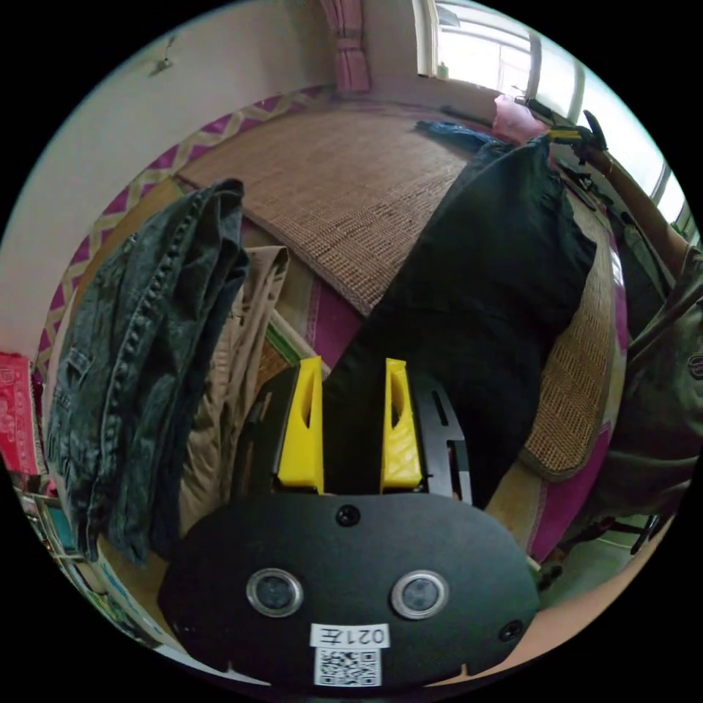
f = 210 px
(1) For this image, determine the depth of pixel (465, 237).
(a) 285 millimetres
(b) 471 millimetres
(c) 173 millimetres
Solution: a
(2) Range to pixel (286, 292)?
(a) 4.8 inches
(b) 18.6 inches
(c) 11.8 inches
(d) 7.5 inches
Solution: c
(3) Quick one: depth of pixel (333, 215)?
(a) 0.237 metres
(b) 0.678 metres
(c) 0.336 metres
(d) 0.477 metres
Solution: c
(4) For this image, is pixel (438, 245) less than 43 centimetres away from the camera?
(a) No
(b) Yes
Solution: b
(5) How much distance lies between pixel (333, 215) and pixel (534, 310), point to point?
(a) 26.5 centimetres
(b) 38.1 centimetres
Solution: b
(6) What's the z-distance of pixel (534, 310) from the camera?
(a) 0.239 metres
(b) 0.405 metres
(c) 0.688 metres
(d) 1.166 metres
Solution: a
